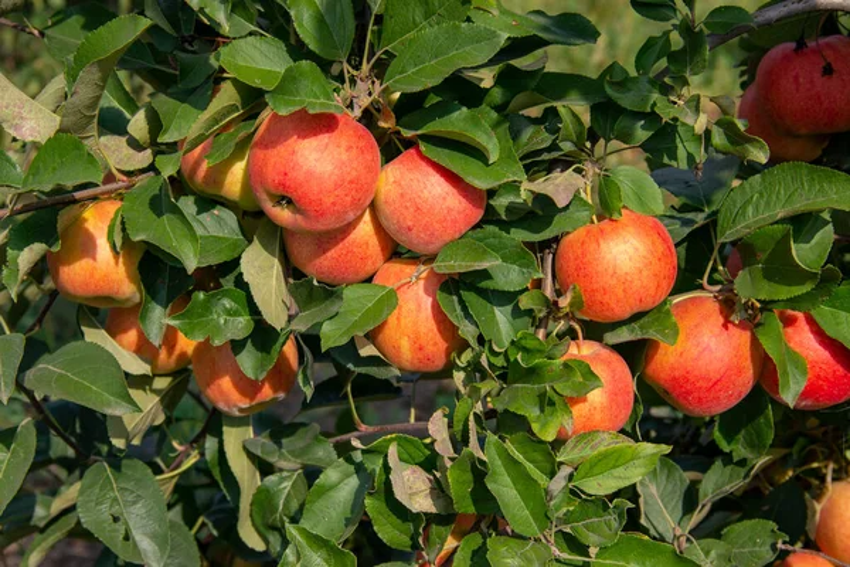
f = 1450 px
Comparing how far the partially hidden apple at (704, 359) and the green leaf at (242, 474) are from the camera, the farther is the green leaf.
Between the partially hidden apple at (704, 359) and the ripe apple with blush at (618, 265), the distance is 81 mm.
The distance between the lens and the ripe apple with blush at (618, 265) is 813 mm.
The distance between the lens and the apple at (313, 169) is 792 mm.
